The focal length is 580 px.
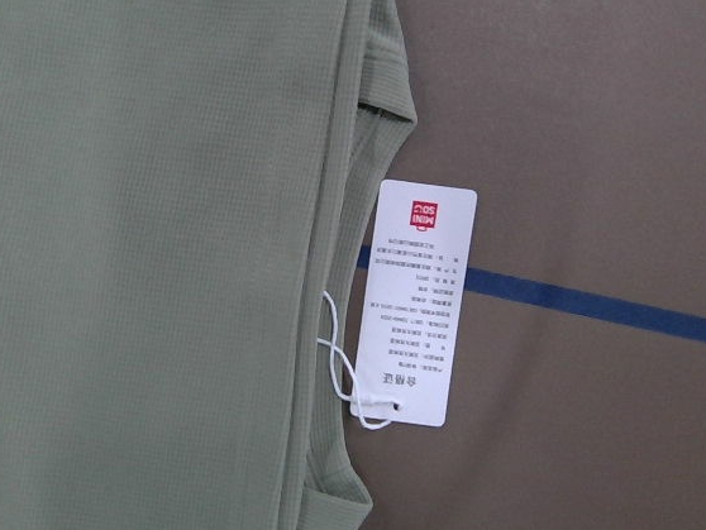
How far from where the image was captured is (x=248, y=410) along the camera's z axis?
243 mm

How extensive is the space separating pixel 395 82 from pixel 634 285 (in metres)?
0.129

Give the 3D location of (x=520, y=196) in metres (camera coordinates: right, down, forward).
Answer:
(0.069, -0.028, 0.241)

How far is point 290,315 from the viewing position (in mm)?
242

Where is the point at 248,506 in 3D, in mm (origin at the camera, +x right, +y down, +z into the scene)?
(-43, 100, 243)

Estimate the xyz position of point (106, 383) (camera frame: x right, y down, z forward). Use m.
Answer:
(-0.102, 0.049, 0.243)

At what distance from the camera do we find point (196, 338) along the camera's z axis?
24.3 centimetres

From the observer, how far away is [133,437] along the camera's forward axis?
244 millimetres

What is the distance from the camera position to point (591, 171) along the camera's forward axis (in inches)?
9.47

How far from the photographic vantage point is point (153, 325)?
0.242 metres

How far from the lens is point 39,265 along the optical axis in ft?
0.795

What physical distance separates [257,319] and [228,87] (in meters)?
0.095

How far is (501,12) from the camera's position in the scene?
0.780 ft

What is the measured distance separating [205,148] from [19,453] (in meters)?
0.151

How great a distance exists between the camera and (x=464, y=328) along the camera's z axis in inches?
9.63

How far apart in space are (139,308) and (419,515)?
14.6cm

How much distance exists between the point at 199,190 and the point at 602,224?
16.6cm

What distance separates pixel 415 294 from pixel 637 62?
0.429ft
